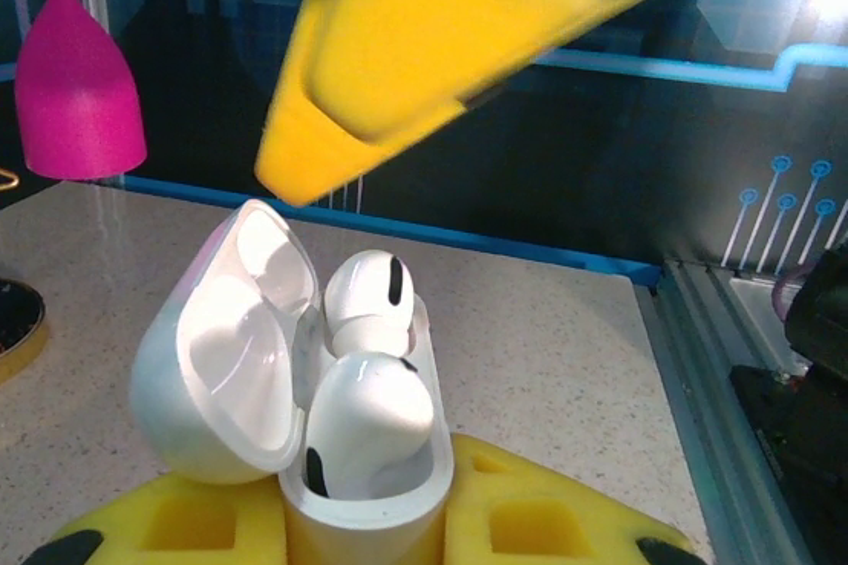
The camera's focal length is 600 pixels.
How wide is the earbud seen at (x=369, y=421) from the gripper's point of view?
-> 1.4 centimetres
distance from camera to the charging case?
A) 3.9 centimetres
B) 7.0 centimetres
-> B)
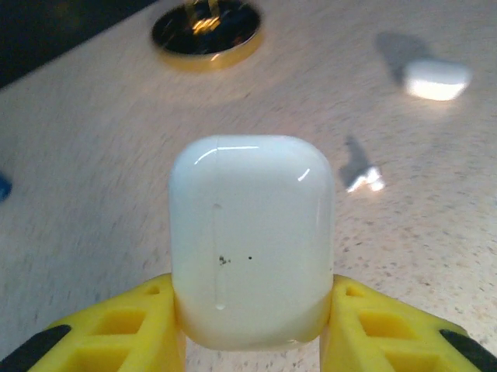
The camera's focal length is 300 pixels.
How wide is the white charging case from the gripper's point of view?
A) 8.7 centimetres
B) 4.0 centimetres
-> B)
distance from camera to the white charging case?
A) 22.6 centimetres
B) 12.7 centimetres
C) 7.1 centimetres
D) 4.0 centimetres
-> C)
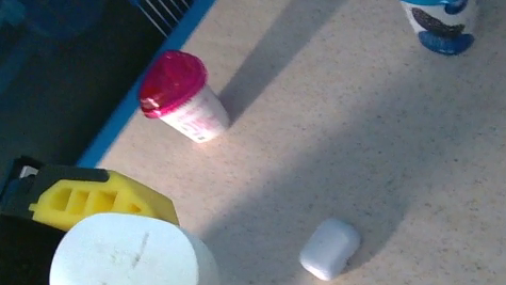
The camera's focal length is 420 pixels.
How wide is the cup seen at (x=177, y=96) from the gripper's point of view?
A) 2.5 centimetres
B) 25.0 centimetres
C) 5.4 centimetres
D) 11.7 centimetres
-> D)
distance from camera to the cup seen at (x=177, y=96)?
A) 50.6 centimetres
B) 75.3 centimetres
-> A)
